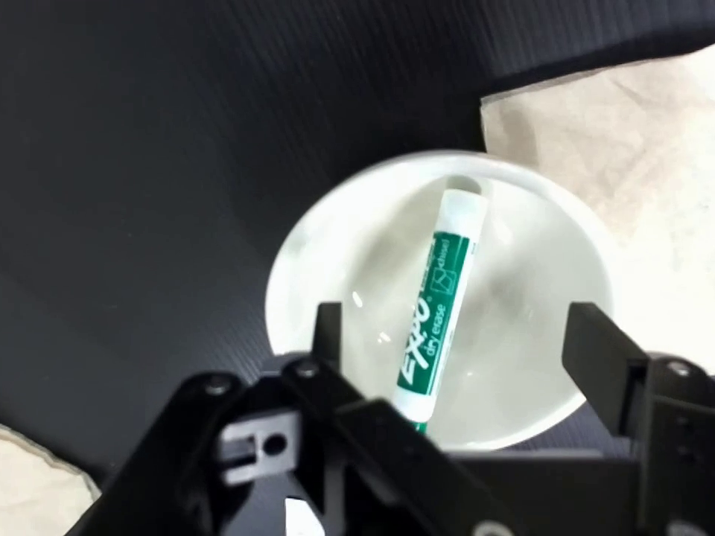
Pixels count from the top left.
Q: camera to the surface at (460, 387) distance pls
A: 24.3 cm.
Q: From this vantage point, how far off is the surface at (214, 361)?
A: 28.9 cm.
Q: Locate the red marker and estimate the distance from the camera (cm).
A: Not in frame.
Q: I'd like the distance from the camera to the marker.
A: 19.4 cm.
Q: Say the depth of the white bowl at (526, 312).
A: 23.7 cm.
